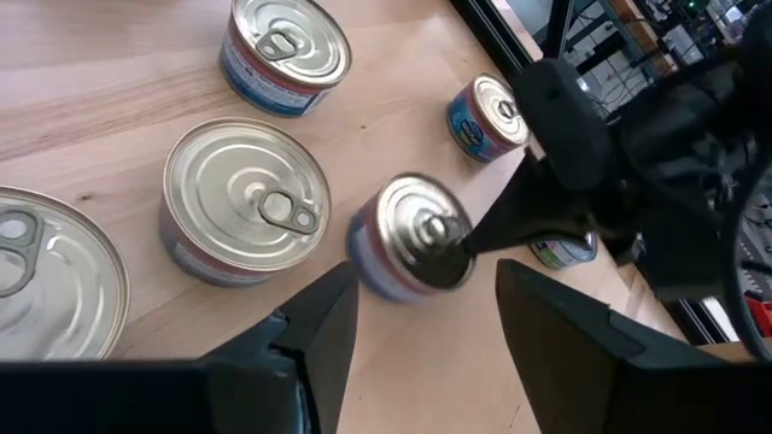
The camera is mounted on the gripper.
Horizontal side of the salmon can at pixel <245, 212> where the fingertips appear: right
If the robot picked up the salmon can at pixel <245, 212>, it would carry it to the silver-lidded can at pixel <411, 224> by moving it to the right in the frame.
